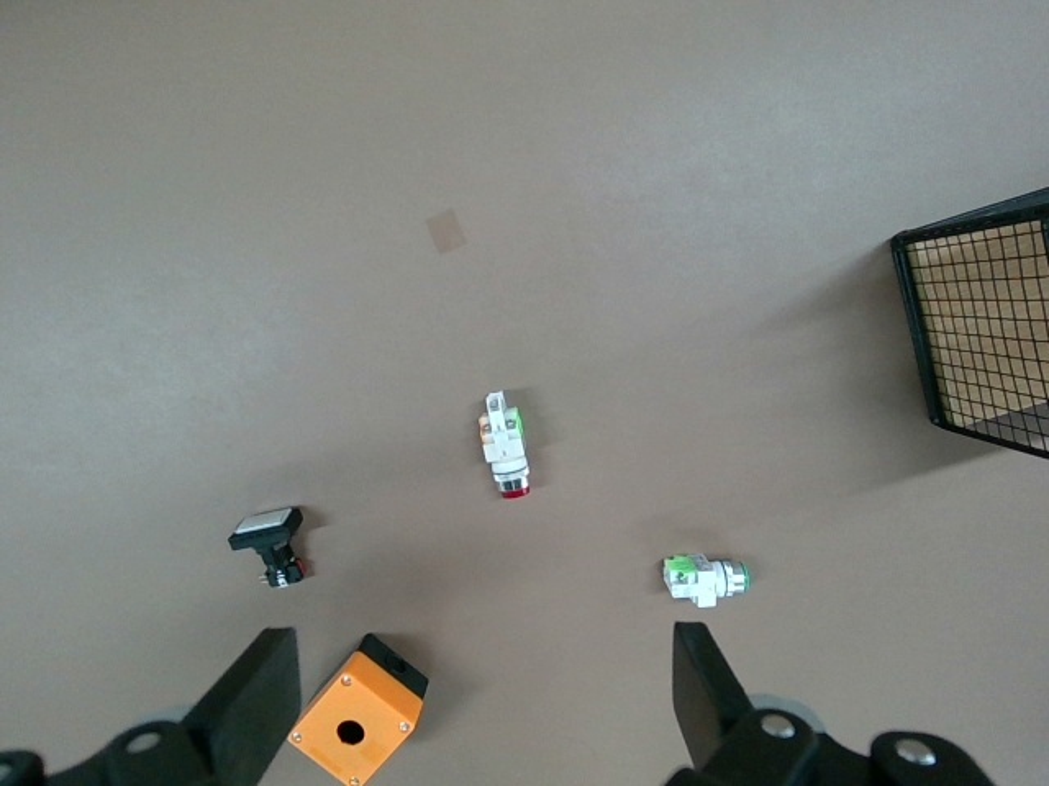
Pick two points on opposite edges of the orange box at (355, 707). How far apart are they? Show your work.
Physical size ≈ 7.6 cm
Opposite edges: (325, 683), (400, 743)
Apparent size = √((400 − 325)² + (743 − 683)²) = 96 px
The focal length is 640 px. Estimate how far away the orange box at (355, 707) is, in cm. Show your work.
Distance from the camera = focal length × physical size ÷ apparent size = 640 × 7.6 ÷ 96 = 50.7 cm
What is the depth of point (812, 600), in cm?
53.7
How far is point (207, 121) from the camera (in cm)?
48.8
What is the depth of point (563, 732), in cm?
56.1
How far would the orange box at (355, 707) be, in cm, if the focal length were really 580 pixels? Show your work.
Distance from the camera = focal length × physical size ÷ apparent size = 580 × 7.6 ÷ 96 = 45.9 cm
